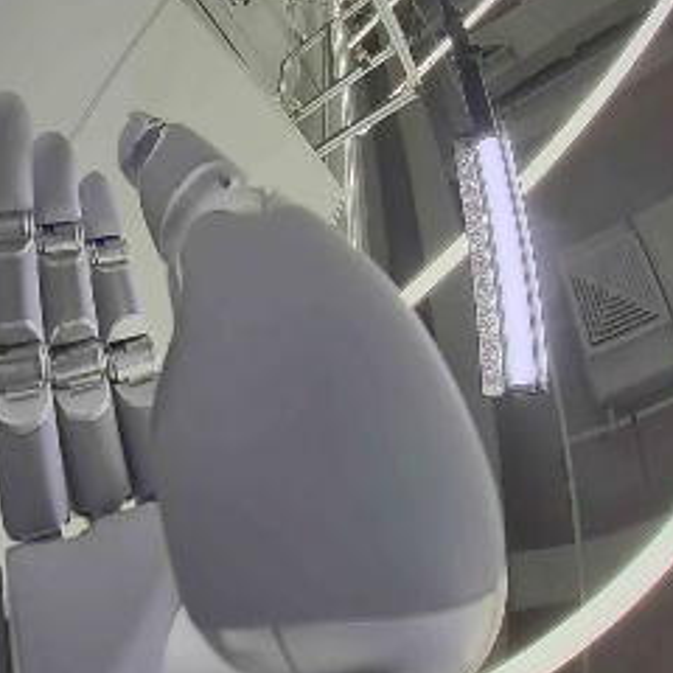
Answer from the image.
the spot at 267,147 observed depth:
137.9 centimetres.
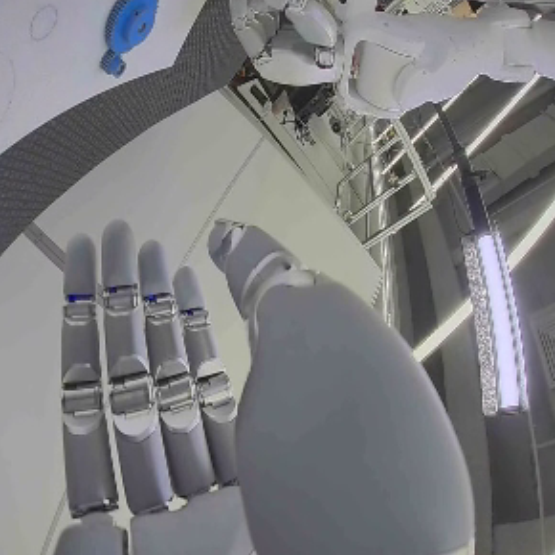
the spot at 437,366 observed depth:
217.8 centimetres.
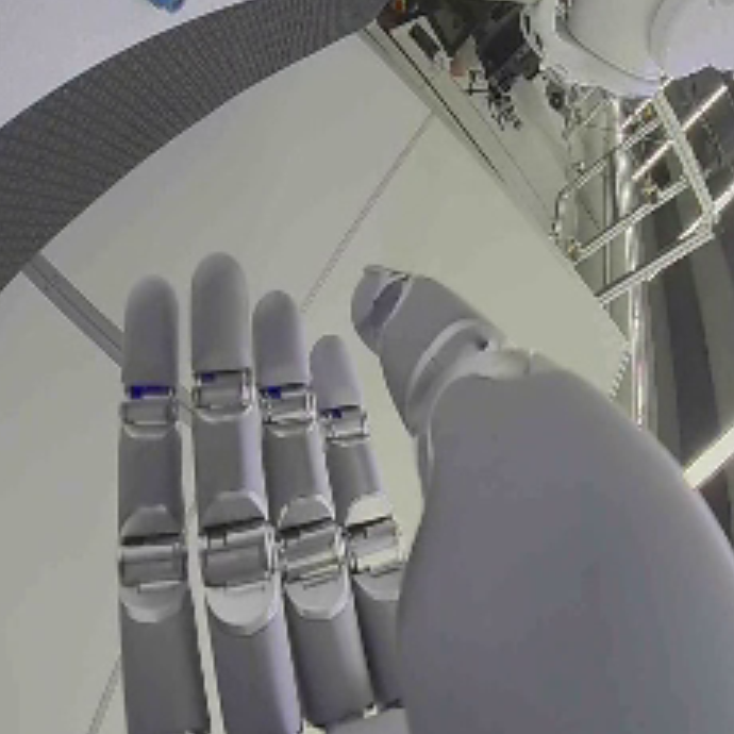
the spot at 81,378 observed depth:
94.0 centimetres.
